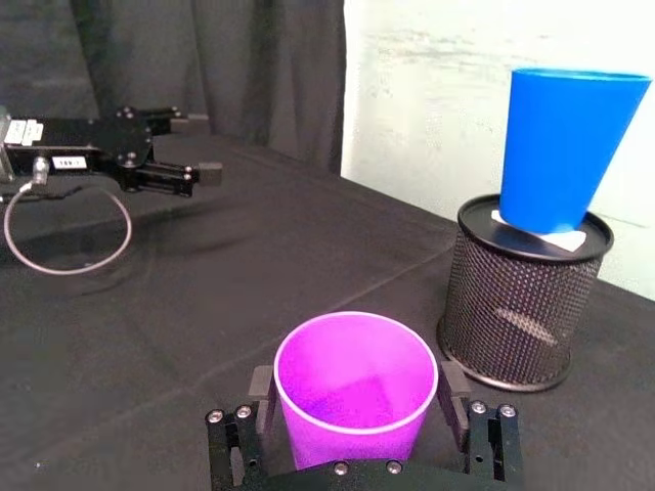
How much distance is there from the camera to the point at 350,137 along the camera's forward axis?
968 millimetres

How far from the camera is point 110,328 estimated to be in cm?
29.3

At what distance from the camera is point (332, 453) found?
5.12 inches

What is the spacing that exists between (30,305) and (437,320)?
1.051ft

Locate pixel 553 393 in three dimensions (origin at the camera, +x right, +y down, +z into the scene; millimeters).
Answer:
(141, 92, 249)

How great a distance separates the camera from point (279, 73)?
84.4 centimetres

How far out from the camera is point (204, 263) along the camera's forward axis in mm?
380

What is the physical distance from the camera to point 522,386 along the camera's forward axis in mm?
245

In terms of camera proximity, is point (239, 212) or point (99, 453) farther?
point (239, 212)

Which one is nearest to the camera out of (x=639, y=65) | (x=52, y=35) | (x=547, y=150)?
(x=547, y=150)

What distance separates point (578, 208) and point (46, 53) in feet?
2.446

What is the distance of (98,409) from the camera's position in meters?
0.230

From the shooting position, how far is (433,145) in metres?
0.804

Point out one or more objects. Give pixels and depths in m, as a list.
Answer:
- white card (557,238): 0.222 m

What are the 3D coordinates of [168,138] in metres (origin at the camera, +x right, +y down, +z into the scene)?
(-0.313, -0.214, 0.796)

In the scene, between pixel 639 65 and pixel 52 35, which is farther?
pixel 52 35

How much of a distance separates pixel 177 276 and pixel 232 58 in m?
0.579

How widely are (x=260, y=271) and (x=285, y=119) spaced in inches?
23.90
